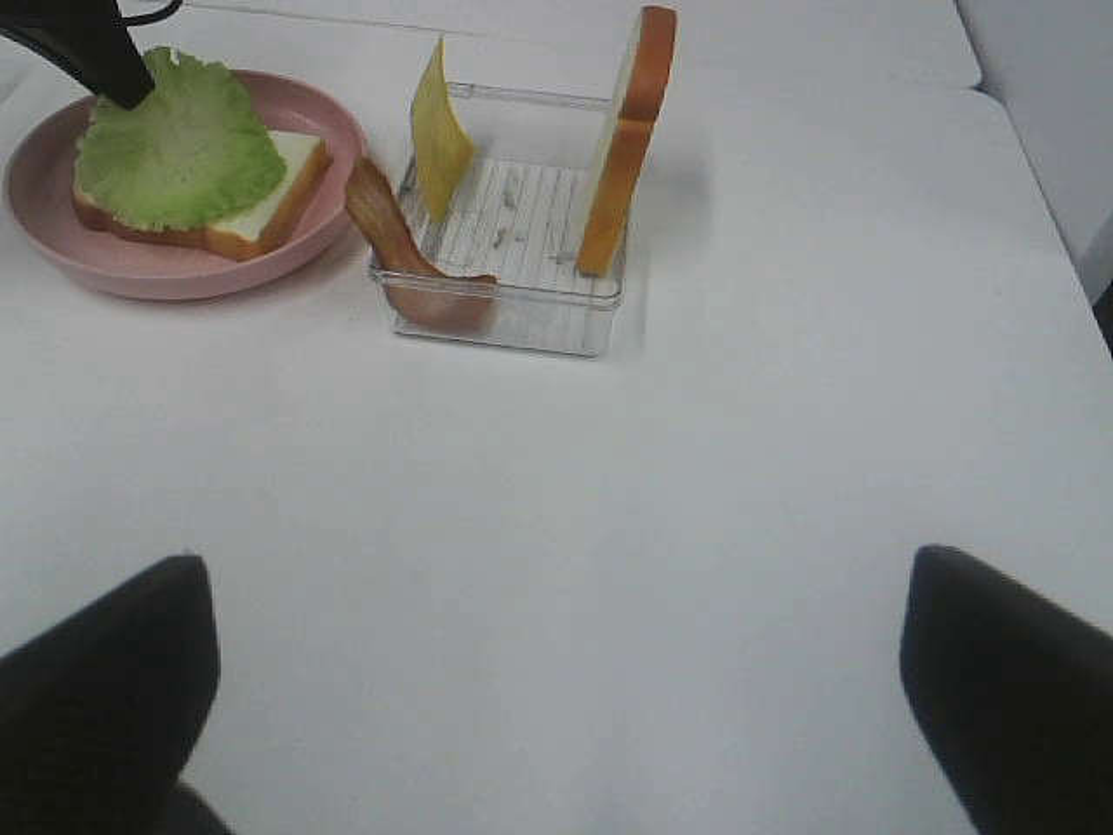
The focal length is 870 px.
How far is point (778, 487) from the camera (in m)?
0.428
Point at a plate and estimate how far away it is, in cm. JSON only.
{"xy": [126, 268], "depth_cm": 49.4}
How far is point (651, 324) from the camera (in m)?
0.498
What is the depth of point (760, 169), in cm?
60.0
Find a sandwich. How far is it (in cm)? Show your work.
Pixel: (186, 169)
Endpoints: (158, 242), (238, 82)
Size in pixels = √((238 − 158)² + (242 − 82)²) = 179 px
Physical size ≈ 10.6 cm
Depth = focal length × physical size / size in pixels = 870 × 10.6 / 179 = 51.5 cm
